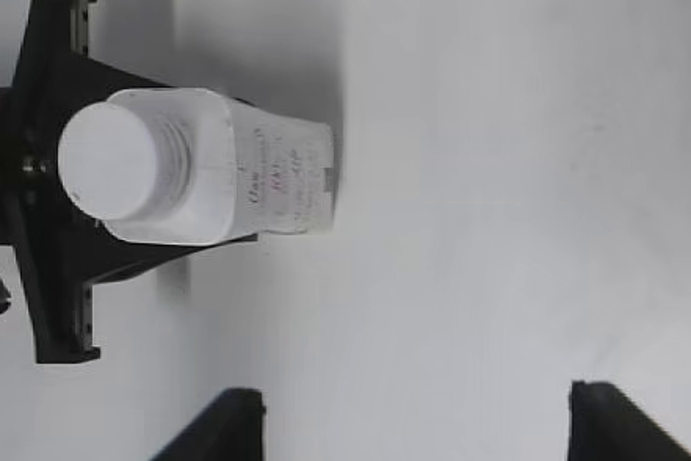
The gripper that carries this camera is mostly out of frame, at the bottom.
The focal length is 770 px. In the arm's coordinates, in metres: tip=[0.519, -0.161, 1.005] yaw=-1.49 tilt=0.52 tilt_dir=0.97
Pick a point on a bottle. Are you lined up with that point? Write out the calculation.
Bottle: pixel (224, 170)
Spot straight below the gripper: (619, 289)
Gap right in the image ≈ -0.134 m
Gap up in the image ≈ 0.049 m
Image right, in the arm's axes = (cos(yaw), sin(yaw)) = (cos(-1.49), sin(-1.49)) = (0.081, -0.997)
Image up, in the arm's axes = (-sin(yaw), cos(yaw)) = (0.997, 0.081)
Move = gap right × image right + gap up × image up = -0.134 × (0.081, -0.997) + 0.049 × (0.997, 0.081) = (0.038, 0.138) m
Goal = tip + move = (0.519, -0.161) + (0.038, 0.138) = (0.557, -0.023) m
Distance to move = √(0.038² + 0.138²) = 0.143 m
Lined up (within 0.02 m)? 0.143 ≥ 0.02, so no
